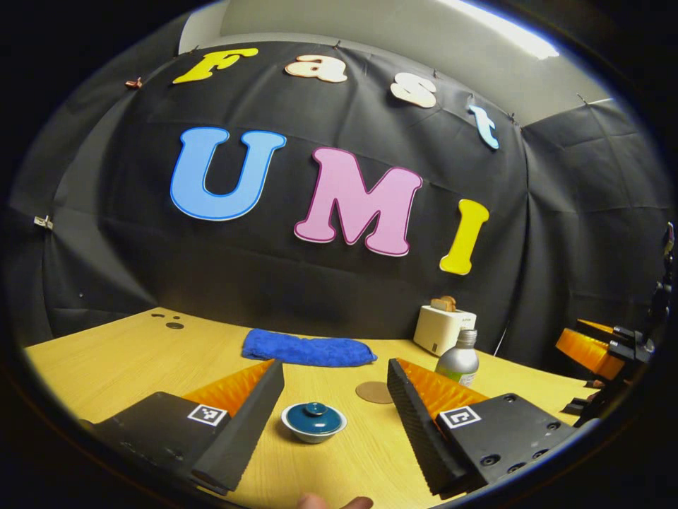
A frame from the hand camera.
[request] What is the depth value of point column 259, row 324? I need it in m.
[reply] About 0.664 m.
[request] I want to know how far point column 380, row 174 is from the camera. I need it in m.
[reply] About 0.700 m.
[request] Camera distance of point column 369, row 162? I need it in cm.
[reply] About 69.2 cm.
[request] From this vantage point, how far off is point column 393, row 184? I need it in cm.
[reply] About 69.7 cm.
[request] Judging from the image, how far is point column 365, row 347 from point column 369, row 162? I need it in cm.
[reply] About 64.6 cm.
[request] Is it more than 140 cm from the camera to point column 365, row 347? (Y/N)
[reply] N.
